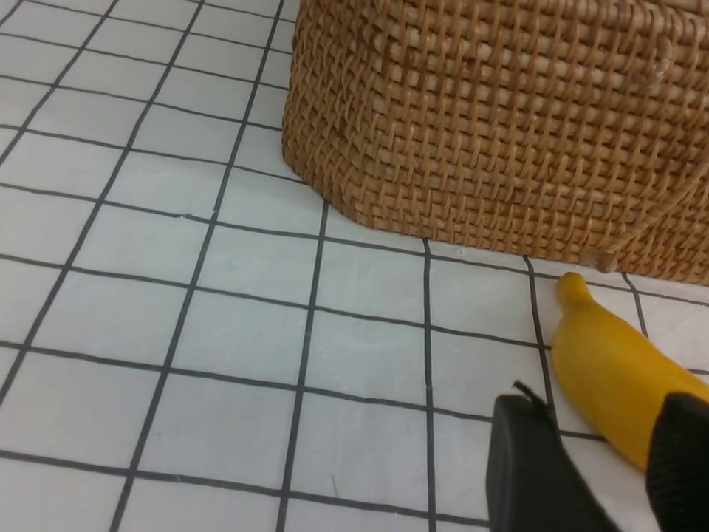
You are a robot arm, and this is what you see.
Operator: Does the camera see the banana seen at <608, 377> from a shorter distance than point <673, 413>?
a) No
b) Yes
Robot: a)
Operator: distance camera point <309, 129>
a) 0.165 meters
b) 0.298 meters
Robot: b)
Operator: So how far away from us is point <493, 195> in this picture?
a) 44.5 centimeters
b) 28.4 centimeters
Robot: b)
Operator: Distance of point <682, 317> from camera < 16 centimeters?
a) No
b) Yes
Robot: a)
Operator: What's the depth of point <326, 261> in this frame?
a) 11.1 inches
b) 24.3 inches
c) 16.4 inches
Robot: a)
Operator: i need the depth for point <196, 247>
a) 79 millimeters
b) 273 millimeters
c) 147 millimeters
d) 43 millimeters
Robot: b)
